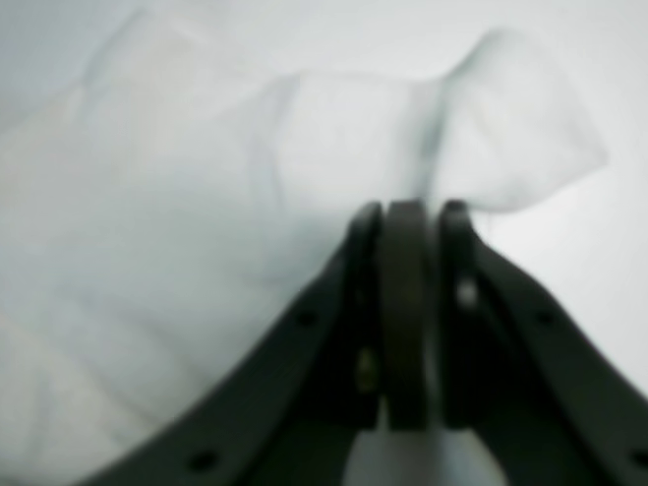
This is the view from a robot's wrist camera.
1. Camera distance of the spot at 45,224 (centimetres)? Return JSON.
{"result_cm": 16.3}
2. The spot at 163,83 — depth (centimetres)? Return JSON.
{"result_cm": 16.6}
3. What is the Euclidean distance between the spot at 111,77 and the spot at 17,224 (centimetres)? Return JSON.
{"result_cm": 4.9}
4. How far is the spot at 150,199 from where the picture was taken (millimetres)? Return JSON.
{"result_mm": 157}
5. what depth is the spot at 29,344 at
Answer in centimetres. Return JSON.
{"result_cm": 16.7}
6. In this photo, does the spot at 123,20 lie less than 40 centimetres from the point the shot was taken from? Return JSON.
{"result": true}
